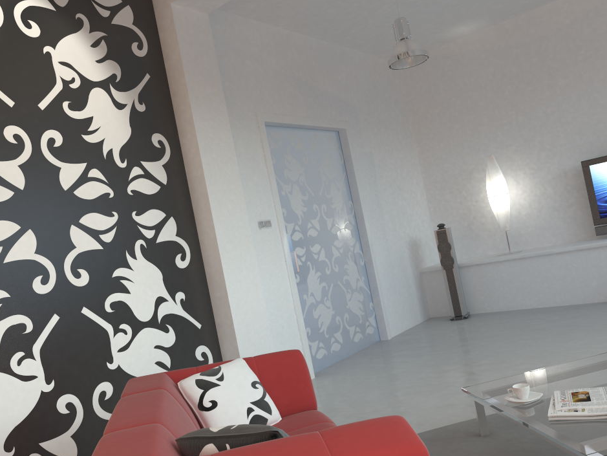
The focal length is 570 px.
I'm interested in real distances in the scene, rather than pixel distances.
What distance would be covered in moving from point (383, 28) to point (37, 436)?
211 inches

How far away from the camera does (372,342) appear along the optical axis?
644 cm

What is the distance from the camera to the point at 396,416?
1.67 m

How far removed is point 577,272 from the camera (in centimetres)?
635

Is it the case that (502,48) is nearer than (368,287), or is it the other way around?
(368,287)

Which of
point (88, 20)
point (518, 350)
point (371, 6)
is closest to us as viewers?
point (88, 20)

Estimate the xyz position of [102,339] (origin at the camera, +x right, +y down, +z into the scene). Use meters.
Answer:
(-1.32, 0.73, 3.77)

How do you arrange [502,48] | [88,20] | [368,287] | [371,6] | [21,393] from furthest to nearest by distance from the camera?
1. [502,48]
2. [368,287]
3. [371,6]
4. [88,20]
5. [21,393]

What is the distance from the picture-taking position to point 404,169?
7640 millimetres

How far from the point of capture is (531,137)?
7.10 m

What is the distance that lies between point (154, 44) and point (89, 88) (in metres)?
0.80

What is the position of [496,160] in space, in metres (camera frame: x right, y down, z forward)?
(2.49, -0.87, 7.37)

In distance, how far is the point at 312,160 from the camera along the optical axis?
20.2 feet

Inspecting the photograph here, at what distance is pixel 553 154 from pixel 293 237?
3.53m

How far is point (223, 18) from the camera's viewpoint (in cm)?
530

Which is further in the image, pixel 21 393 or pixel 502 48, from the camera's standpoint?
pixel 502 48

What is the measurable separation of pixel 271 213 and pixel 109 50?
196 centimetres

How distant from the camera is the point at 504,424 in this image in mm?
3220

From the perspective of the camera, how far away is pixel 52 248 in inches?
142

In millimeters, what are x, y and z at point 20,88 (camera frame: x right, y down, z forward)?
(-1785, -876, 3640)

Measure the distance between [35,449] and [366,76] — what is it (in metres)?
5.60

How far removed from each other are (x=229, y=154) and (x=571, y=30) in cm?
457

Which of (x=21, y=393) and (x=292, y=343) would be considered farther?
(x=292, y=343)
